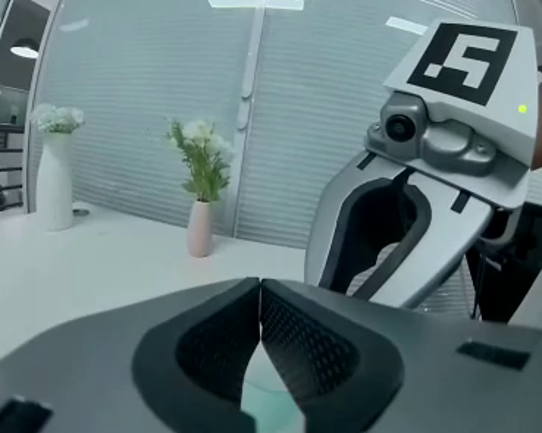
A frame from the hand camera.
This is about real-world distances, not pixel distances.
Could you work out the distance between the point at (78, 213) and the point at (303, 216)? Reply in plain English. The segment joining the point at (78, 213) and the point at (303, 216) has a length of 27.1 inches.
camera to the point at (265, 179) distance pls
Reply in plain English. Measured from the camera, the point at (265, 179) is 26.2 inches away.
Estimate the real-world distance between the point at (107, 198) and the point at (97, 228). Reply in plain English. The point at (97, 228) lies at a distance from the point at (107, 198) of about 11.0 inches.
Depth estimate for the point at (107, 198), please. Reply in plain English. Relative to the camera, the point at (107, 198) sits at a depth of 28.0 inches.
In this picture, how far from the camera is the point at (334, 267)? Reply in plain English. The picture puts the point at (334, 267) at a depth of 4.9 inches.
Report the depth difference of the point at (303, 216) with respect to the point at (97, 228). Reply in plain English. The distance from the camera to the point at (303, 216) minus the distance to the point at (97, 228) comes out to 7.3 inches.
